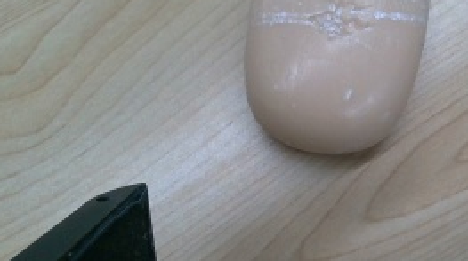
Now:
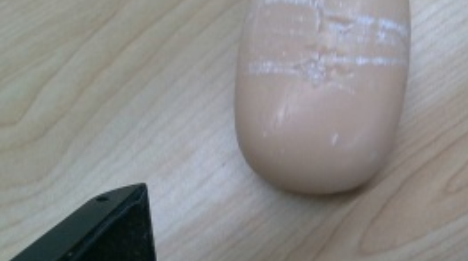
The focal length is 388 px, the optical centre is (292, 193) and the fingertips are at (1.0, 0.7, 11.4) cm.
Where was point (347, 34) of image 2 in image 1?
out of view
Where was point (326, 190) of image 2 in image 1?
[336, 151]
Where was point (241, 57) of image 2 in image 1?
[253, 10]
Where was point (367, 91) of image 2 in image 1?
[384, 47]
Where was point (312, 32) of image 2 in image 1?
out of view
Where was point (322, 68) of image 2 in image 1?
[339, 20]
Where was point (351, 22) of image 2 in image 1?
out of view
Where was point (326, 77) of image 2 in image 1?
[342, 30]
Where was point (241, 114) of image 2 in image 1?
[251, 67]
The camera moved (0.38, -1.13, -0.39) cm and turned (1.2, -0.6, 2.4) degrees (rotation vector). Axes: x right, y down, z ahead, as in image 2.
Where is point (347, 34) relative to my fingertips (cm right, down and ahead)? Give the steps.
Same point in image 1: out of view, so can't triangulate
Depth by eye ≈ 12.3 cm
Right of the camera = (x - centre x) × depth / focal length = (347 - 292) × 12.3 / 388 = 1.7 cm
Down from the camera = (y - centre y) × depth / focal length = (34 - 193) × 12.3 / 388 = -5.0 cm
Offset = (right, down, depth) - fingertips = (1.7, -5.0, 12.3) - (1.0, 0.7, 11.4) = (0.7, -5.7, 0.9) cm
Between the fingers? no
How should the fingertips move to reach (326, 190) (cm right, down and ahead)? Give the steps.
Same point in image 1: (336, 151)
Lens distortion: small
Without the rotation = (336, 151) rotated by (-1.2, 0.6, -2.4) degrees = (338, 157)
Parallax in y = 157 - 190 = -33 px
Pixels from centre = 157 - 193 = -36 px
Depth = (focal length × move down - pixels from centre × move ahead) / parallax = (388 × (-1.13) - (-36) × (-0.39)) / (-33) = (-438.44 - 14.04) / (-33) = -452.48 / (-33) = 13.7 cm
Right of the camera = (x - centre x) × depth / focal length = (326 - 292) × 13.7 / 388 = 1.2 cm
Down from the camera = (y - centre y) × depth / focal length = (190 - 193) × 13.7 / 388 = -0.1 cm
Offset = (right, down, depth) - fingertips = (1.2, -0.1, 13.7) - (1.0, 0.7, 11.4) = (0.2, -0.8, 2.3) cm
Between the fingers? no
